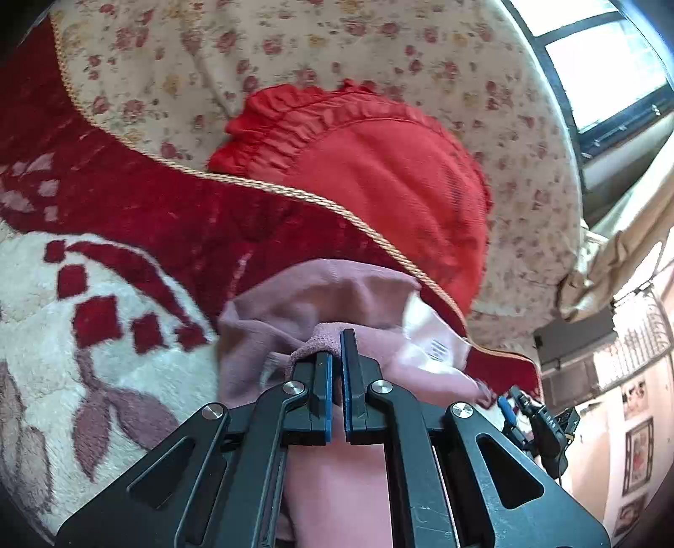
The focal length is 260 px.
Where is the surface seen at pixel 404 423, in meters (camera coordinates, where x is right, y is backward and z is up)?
(0.019, -0.061, -0.040)

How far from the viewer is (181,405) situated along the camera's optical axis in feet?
0.361

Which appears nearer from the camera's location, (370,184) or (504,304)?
(370,184)

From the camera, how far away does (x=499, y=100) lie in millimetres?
285

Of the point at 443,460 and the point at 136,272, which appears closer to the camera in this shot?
the point at 443,460

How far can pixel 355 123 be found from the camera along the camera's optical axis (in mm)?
206

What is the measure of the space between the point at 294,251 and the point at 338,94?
0.560ft

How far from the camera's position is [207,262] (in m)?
0.162

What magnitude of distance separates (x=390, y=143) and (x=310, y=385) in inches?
8.47

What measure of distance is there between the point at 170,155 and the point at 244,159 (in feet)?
0.364

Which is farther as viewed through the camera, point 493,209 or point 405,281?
point 493,209

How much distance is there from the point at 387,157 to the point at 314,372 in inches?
7.74

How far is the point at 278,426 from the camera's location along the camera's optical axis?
0.201 feet

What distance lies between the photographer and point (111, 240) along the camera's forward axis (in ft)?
0.391

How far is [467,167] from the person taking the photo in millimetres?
273

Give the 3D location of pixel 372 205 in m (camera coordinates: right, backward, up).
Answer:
(0.033, -0.216, 0.060)

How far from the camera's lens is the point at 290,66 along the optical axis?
21.9 cm
